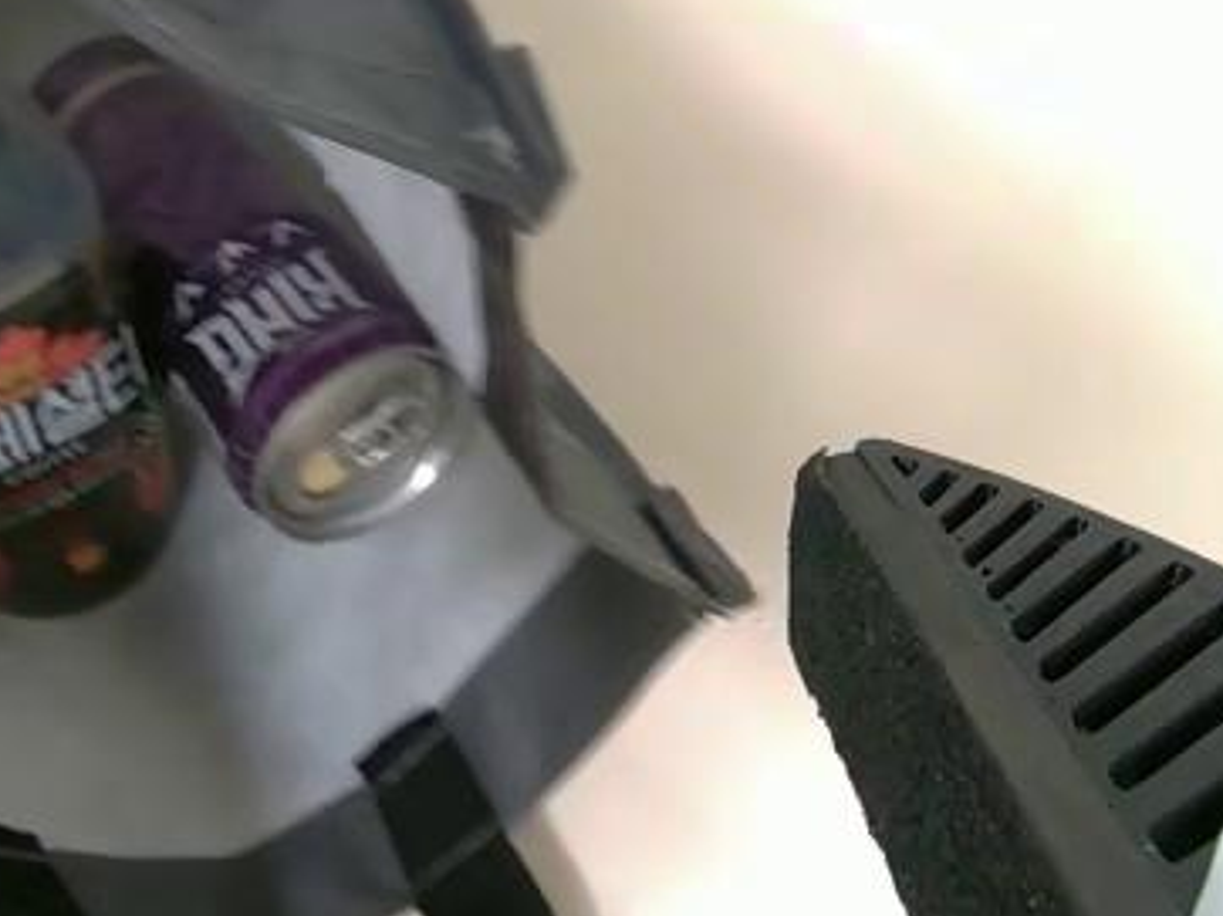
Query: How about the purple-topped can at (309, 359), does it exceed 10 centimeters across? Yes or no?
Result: no
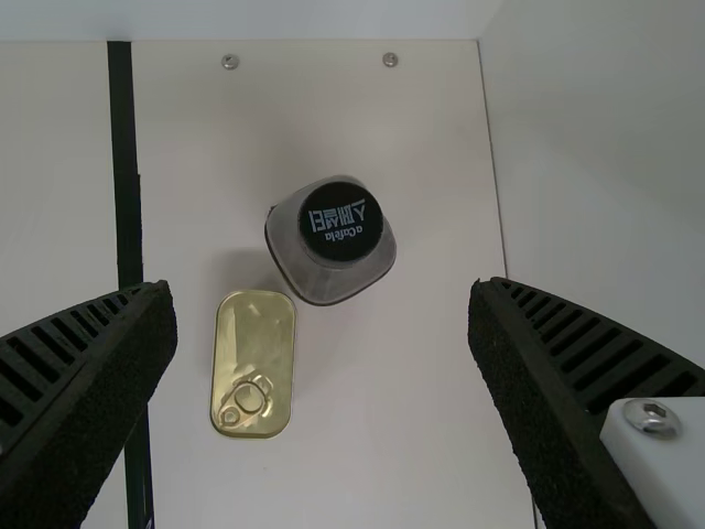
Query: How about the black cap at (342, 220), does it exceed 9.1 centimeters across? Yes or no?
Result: no
